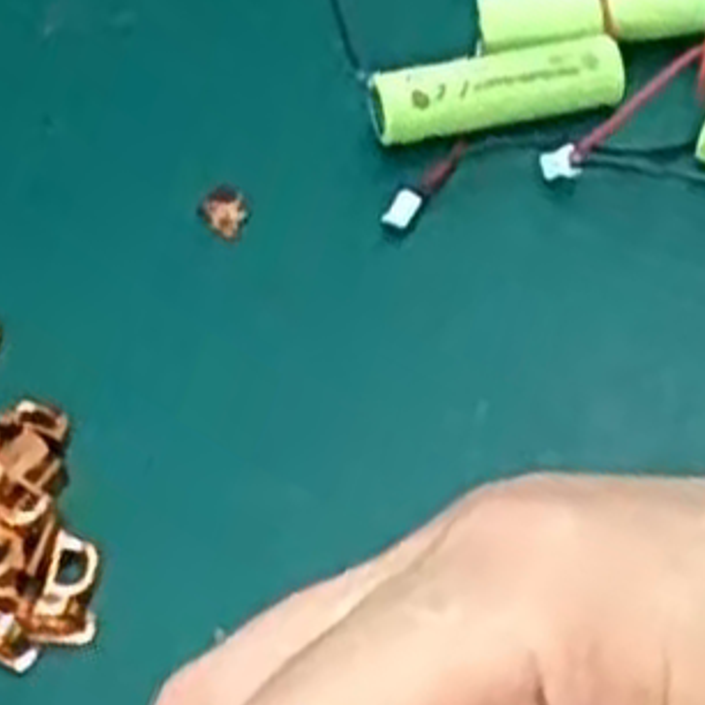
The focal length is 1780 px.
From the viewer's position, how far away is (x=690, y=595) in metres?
0.204

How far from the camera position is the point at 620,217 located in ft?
1.141

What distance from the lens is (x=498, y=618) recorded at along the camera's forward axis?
0.660 ft

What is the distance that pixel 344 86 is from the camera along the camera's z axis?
36.2 centimetres

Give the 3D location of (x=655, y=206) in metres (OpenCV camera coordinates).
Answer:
(0.059, -0.029, 0.347)

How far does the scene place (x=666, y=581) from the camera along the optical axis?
20.4cm

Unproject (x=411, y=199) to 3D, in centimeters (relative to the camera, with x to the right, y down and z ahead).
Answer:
(1.2, -3.0, 34.9)

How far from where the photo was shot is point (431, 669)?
203 mm

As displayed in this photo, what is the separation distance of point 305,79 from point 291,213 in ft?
0.100

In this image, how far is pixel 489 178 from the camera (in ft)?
1.164

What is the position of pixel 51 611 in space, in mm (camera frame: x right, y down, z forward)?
(-50, 44, 298)

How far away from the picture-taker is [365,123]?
359 millimetres

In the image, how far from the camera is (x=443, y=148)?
14.14 inches
